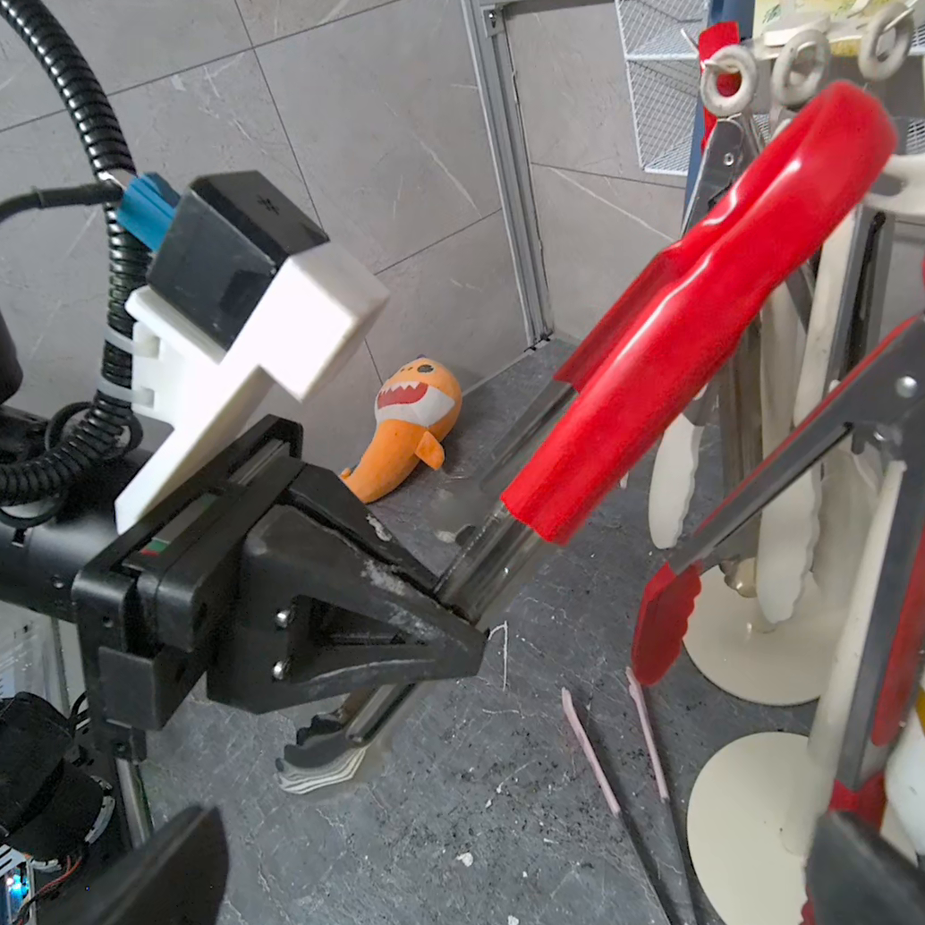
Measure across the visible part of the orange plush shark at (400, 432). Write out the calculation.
Real size ≈ 8.7 cm
Edge pixels: (377, 422), (443, 451)
Size in the image = √((443 − 377)² + (451 − 422)²) = 72 px
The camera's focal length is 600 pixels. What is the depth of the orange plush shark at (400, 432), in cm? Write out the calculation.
Distance = focal length × real size / size in the image = 600 × 8.7 / 72 = 72.5 cm
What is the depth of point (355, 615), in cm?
19.3
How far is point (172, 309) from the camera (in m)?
0.14
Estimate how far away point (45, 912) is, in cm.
45.4
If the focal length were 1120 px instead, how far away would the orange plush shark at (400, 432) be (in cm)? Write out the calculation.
Distance = focal length × real size / size in the image = 1120 × 8.7 / 72 = 135.3 cm
